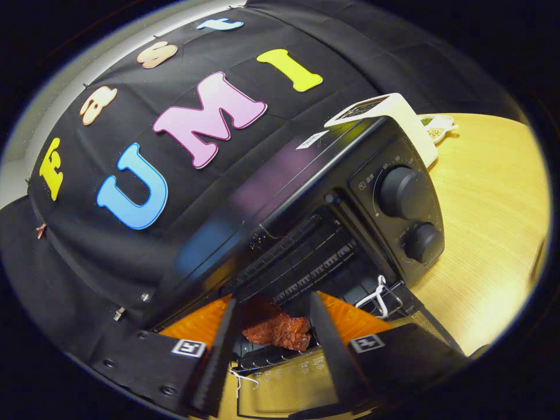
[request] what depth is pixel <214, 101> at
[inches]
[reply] 22.6 inches.
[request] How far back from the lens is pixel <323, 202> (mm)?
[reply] It's 104 millimetres away.
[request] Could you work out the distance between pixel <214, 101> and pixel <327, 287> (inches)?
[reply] Roughly 29.2 inches.
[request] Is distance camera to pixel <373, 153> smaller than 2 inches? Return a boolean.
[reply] False
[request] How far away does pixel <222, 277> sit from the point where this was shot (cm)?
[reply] I'd estimate 11.2 centimetres.
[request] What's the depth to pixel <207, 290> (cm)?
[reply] 11.6 centimetres from the camera.
